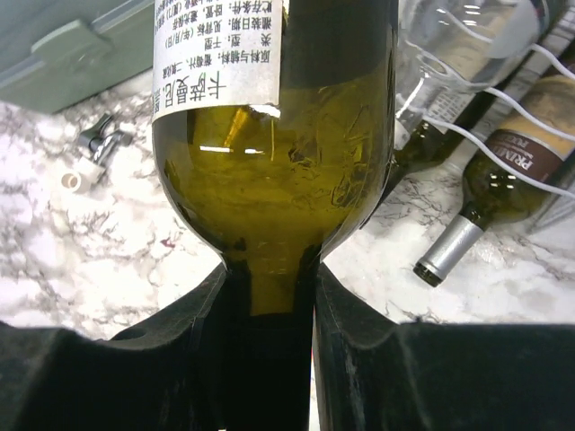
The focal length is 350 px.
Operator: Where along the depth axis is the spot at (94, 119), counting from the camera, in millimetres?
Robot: 596 millimetres
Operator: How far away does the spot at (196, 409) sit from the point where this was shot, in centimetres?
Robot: 6.7 centimetres
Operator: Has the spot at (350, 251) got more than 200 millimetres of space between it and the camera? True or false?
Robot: true
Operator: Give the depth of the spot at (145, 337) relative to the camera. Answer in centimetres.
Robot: 6.8 centimetres
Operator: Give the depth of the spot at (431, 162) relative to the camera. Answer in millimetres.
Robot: 339 millimetres
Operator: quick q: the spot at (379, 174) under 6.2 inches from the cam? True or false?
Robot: true
